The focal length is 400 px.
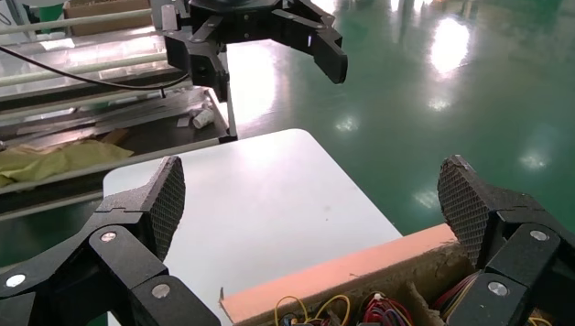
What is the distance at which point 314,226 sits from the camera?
85.8 centimetres

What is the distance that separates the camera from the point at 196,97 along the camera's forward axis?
1925mm

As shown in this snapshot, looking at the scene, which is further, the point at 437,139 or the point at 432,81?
the point at 432,81

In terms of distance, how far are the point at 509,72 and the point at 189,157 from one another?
286.1 centimetres

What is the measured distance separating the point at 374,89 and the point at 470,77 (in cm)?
77.2

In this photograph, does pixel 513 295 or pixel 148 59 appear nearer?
pixel 513 295

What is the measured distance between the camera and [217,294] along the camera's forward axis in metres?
0.721

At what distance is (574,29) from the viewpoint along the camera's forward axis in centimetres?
376.3

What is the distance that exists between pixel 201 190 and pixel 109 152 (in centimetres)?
69.9

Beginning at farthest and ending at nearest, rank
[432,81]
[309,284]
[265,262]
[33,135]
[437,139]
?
[432,81] > [437,139] > [33,135] > [265,262] > [309,284]

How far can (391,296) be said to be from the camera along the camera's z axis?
435mm

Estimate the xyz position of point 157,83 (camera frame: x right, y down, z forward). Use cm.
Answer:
(-44.8, -27.4, 136.2)

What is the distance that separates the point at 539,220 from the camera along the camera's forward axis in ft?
0.349

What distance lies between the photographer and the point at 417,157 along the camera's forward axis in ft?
7.197

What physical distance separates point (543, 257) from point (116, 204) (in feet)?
0.359

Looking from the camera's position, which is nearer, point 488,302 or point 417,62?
point 488,302

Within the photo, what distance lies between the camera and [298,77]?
10.166ft

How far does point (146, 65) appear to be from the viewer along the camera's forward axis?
1.372 meters

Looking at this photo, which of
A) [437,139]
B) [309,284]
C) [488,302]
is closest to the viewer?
[488,302]

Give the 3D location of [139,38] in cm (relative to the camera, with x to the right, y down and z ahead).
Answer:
(-61.0, -51.6, 161.5)

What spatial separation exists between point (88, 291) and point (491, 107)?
9.524ft

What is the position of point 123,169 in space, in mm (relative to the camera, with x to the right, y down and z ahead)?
(-435, 18, 1051)

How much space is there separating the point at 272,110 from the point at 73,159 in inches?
57.72
